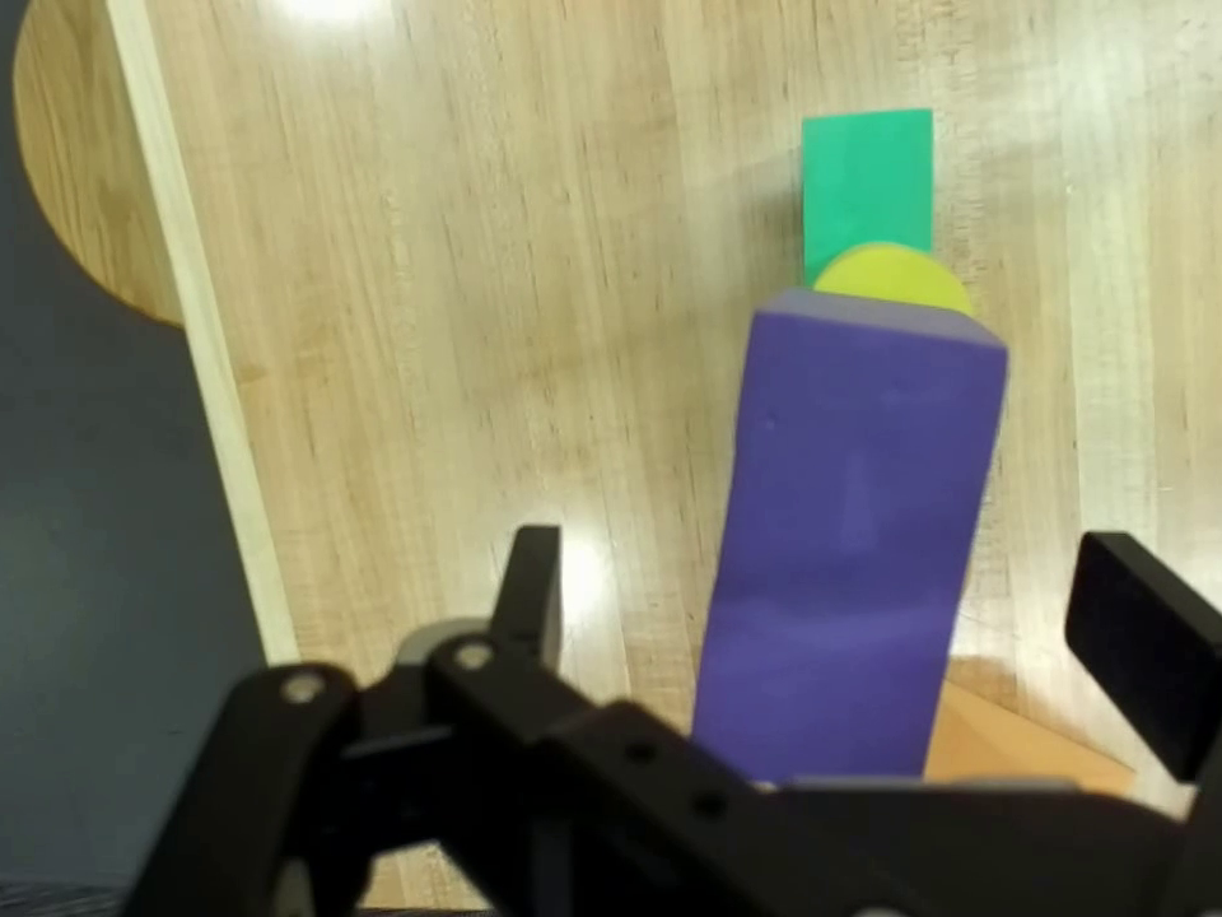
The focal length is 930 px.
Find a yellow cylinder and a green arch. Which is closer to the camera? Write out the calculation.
Yellow cylinder: at (892, 277), depth ≈ 20.5 cm
Green arch: at (870, 180), depth ≈ 27.1 cm
Compare the depths: 20.5 < 27.1
Closer: yellow cylinder
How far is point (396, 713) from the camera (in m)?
0.111
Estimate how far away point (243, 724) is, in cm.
9.9
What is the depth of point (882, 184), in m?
0.271
